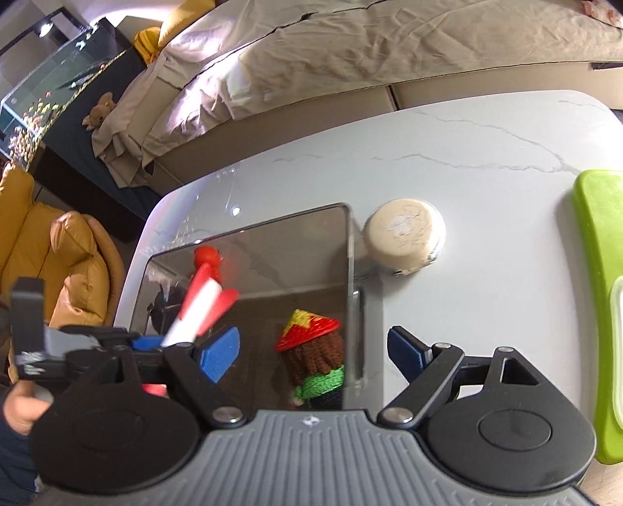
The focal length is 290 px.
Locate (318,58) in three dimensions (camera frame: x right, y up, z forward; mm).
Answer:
(22, 629, 745)

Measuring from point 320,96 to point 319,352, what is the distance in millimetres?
854

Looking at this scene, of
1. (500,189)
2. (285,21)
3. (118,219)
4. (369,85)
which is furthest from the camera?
(118,219)

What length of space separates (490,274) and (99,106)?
1652mm

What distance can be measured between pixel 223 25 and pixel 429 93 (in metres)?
1.089

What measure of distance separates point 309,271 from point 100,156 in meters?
1.379

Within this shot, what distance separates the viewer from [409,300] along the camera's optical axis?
0.332m

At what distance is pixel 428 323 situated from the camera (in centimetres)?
30.9

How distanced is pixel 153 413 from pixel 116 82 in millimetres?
1877

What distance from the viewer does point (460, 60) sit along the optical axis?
0.635m

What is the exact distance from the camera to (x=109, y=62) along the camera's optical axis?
43.67 inches

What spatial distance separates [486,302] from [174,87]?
1.689m

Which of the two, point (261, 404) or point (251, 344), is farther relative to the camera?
point (251, 344)

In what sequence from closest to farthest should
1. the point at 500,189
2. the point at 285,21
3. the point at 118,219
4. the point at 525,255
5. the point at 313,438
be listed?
1. the point at 313,438
2. the point at 525,255
3. the point at 500,189
4. the point at 285,21
5. the point at 118,219

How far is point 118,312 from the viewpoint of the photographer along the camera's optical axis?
636 mm

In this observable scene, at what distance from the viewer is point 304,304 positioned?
1.302ft

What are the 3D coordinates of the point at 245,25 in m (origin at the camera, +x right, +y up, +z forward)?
(-0.326, 1.166, 1.053)

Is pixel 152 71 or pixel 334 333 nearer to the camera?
pixel 334 333

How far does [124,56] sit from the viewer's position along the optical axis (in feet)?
3.851

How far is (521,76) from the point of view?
0.595 m

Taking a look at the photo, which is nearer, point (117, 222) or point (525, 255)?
point (525, 255)

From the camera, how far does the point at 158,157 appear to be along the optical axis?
3.788 feet

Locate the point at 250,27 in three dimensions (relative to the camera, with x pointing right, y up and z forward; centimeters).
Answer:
(-29.9, 115.2, 106.3)
